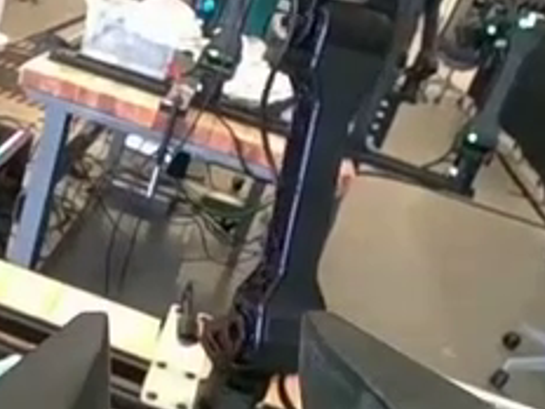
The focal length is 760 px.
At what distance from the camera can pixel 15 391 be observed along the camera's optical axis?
74 mm

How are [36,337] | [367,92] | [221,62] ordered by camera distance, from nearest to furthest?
[367,92] < [36,337] < [221,62]

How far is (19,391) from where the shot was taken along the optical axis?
7.5 cm

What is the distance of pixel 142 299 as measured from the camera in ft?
8.11

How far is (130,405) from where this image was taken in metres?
0.70

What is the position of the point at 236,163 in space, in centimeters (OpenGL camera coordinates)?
(-8.6, 9.0, -169.7)

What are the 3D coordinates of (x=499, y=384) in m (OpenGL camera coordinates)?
(0.786, -0.638, -2.849)

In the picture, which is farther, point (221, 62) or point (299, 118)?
point (221, 62)

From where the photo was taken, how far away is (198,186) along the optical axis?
3046mm

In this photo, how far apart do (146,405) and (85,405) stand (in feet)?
2.13

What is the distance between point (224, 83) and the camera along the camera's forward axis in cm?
182.1

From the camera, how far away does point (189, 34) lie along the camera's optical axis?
208.8 centimetres

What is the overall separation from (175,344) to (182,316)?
56mm

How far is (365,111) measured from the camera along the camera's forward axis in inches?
25.71

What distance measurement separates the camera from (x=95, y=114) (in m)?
1.68

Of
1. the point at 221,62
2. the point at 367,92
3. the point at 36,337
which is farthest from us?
the point at 221,62

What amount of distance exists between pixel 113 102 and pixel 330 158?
111.8cm

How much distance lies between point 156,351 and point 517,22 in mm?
1362

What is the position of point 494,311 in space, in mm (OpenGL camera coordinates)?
(917, -454, -3405)

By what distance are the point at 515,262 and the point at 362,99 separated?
3.59 meters

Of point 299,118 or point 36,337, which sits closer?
point 299,118
